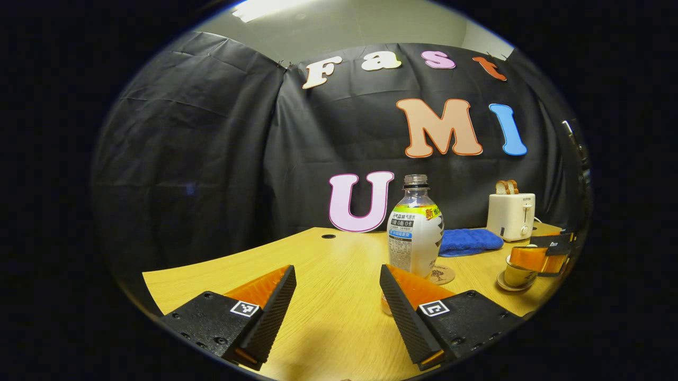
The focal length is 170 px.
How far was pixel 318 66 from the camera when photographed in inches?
36.87

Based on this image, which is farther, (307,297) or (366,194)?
(366,194)

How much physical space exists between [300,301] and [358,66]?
1.305m

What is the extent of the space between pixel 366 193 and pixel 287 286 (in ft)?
2.499

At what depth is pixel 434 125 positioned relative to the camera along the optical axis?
2.084 feet

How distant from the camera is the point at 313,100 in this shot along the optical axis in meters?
0.948

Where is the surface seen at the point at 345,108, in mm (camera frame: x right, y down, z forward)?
(28, -550, 857)

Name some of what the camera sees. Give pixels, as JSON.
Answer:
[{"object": "clear plastic water bottle", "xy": [416, 233]}]

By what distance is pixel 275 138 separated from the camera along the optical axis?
38.95 inches

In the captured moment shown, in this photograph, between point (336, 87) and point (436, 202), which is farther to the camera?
point (336, 87)

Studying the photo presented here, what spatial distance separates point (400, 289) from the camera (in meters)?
0.095

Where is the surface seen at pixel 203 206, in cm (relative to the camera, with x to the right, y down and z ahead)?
(-66.7, 7.2, 62.2)

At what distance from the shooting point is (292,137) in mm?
968

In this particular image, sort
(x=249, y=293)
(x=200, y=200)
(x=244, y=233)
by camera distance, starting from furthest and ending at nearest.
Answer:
(x=244, y=233) → (x=200, y=200) → (x=249, y=293)

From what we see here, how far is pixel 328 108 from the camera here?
90.6 centimetres

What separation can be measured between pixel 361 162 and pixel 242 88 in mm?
943

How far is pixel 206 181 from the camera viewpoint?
2.099 ft

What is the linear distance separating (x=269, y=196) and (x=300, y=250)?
0.613 meters
